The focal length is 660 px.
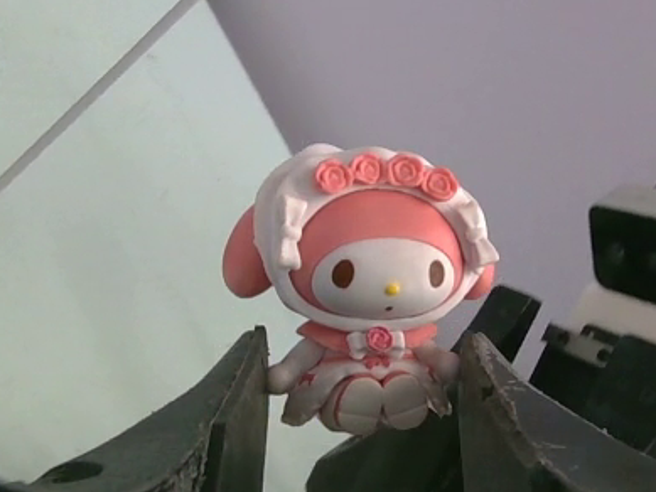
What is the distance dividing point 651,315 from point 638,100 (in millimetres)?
516

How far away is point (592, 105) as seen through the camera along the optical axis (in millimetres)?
710

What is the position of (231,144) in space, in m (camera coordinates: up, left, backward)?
(0.107, 0.100, -0.707)

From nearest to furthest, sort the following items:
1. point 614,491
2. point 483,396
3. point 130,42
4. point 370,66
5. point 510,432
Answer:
point 614,491 < point 510,432 < point 483,396 < point 130,42 < point 370,66

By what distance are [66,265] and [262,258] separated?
13.81 inches

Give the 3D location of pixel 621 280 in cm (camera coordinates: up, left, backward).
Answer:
(-1.4, -12.0, -26.0)

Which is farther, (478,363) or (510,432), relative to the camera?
(478,363)

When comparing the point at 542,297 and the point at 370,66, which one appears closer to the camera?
the point at 542,297

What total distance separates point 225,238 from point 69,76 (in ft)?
0.598

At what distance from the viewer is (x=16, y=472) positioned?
347 millimetres

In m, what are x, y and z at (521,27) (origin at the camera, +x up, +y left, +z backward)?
(0.247, -0.220, -0.740)

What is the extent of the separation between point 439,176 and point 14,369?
1.061 ft

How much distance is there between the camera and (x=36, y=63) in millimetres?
534

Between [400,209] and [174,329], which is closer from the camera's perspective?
[400,209]

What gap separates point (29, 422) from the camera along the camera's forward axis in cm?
36.7

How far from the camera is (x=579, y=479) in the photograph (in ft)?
0.219

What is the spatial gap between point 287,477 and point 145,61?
1.369 ft

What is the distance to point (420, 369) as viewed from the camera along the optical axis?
141 millimetres

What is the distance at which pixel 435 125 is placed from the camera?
0.796m

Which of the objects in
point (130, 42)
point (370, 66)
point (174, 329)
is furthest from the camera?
point (370, 66)

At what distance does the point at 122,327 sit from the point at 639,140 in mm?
556

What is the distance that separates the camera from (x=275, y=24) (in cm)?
88.8

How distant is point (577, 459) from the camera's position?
0.076 m
